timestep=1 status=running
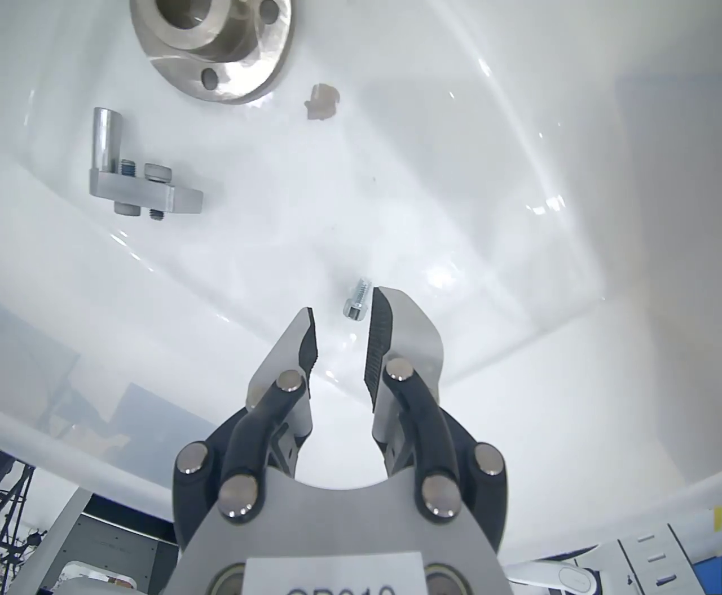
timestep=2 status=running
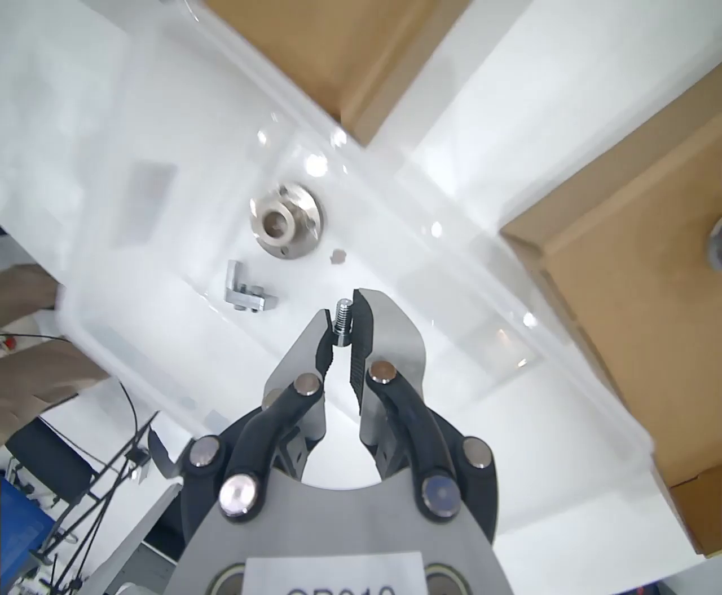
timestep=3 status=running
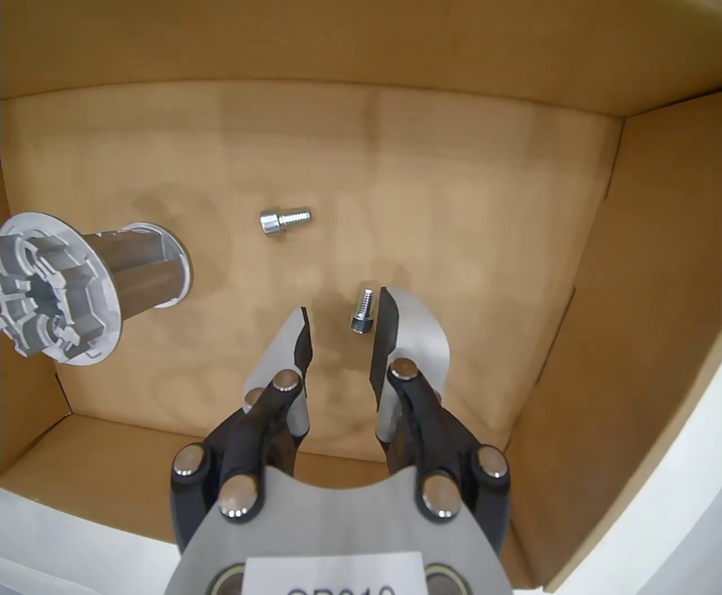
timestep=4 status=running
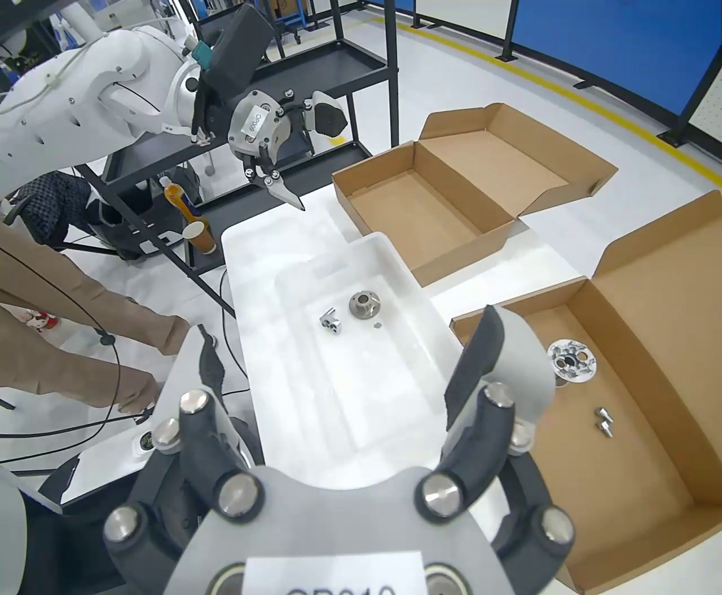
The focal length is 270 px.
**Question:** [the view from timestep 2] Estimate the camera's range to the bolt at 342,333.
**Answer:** 0.118 m

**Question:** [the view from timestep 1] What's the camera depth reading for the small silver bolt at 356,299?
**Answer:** 0.156 m

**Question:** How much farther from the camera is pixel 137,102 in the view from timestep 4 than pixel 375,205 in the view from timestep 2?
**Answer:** 0.082 m

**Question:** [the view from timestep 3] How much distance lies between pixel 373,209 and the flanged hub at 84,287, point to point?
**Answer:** 0.115 m

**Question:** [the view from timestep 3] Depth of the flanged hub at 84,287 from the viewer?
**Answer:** 0.090 m

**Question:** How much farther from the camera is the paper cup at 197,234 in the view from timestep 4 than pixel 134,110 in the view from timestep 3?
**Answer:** 0.798 m

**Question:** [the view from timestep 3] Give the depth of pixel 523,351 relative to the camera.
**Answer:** 0.146 m

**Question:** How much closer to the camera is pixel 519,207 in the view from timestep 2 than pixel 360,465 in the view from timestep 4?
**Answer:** 0.183 m

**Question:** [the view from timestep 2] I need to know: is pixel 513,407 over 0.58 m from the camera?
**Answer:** No

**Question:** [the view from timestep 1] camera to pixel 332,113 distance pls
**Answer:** 0.108 m

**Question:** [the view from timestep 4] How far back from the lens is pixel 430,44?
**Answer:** 2.353 m

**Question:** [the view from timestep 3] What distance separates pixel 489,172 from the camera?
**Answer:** 0.118 m

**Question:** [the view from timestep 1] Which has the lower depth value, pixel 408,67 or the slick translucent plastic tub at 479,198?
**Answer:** Pixel 408,67

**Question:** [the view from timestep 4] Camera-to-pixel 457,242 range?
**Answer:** 0.520 m

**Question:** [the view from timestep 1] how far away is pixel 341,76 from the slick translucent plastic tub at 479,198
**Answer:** 0.078 m

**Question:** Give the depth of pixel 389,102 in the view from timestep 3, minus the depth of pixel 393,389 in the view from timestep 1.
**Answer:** 0.030 m

